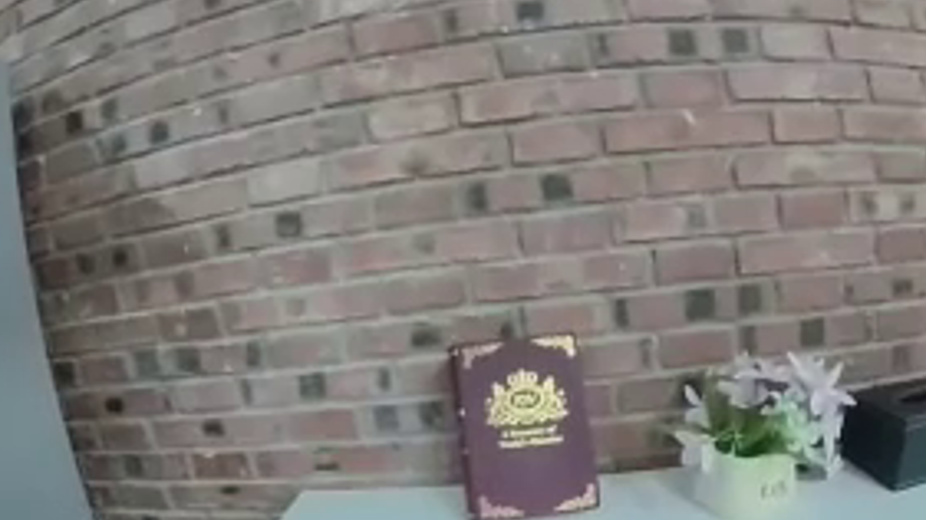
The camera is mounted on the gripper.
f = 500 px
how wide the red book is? Roughly 0.158 metres.
